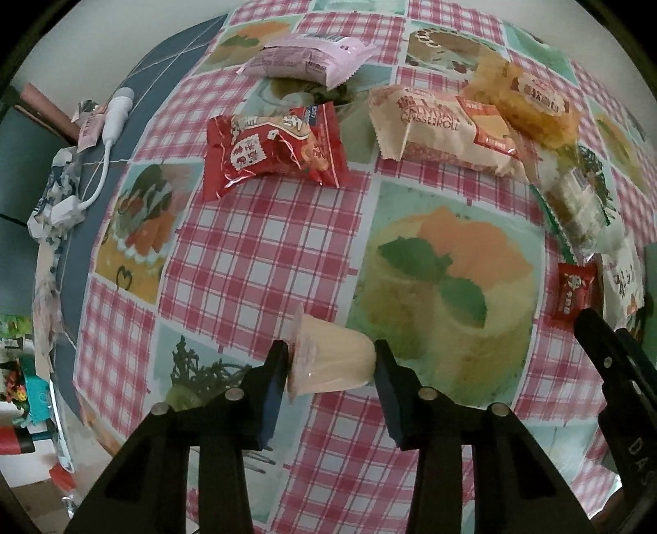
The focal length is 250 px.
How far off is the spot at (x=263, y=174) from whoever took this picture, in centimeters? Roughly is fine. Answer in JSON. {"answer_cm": 15}
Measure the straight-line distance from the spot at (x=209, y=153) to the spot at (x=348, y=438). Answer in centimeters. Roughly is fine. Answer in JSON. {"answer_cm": 18}
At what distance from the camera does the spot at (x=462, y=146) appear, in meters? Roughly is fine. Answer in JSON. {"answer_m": 0.11}
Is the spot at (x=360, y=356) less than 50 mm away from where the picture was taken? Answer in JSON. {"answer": false}
